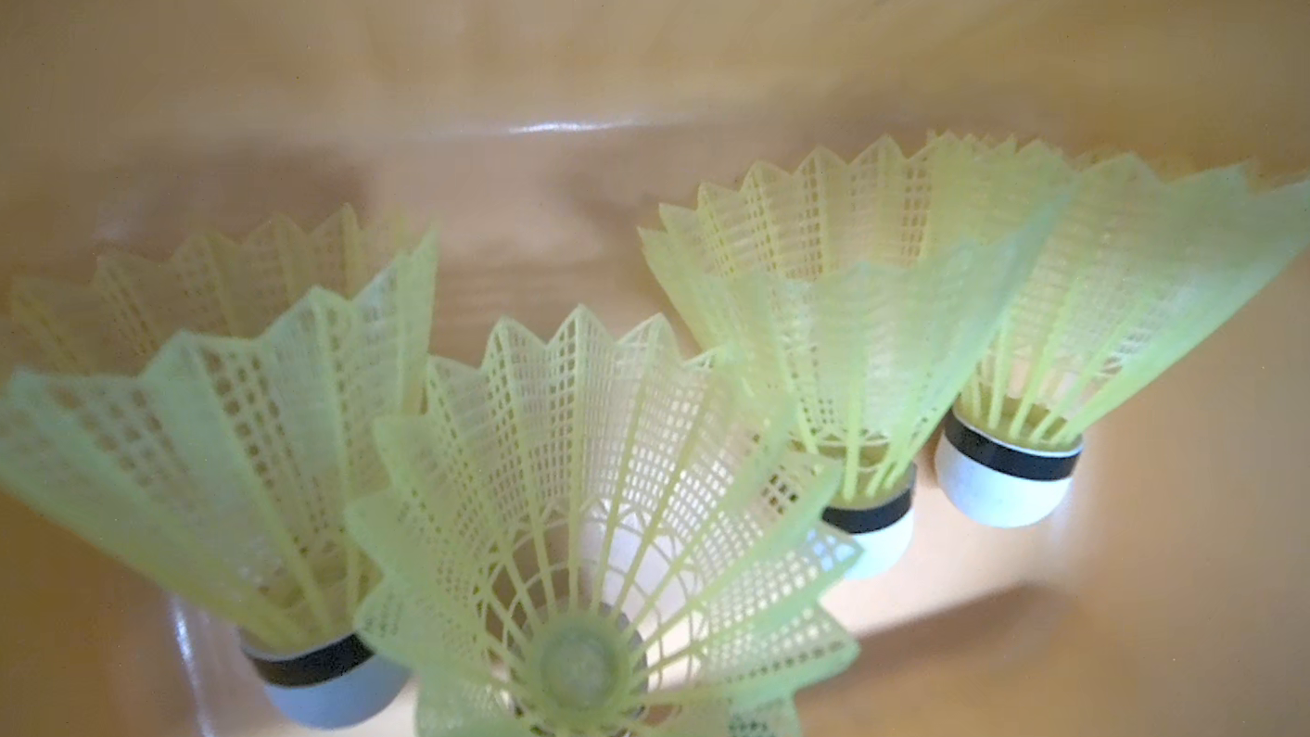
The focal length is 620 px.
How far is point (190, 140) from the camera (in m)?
0.095
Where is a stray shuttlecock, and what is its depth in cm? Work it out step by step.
Location: (1162, 252)
Edges: (1051, 235), (1177, 359)
Size in pixels = √((1177 - 1051)² + (359 - 235)²) = 177 px
Physical size ≈ 3.4 cm
Depth = focal length · physical size / size in pixels = 620 · 3.4 / 177 = 11.9 cm
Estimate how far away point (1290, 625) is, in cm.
12.6
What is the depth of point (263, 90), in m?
0.095
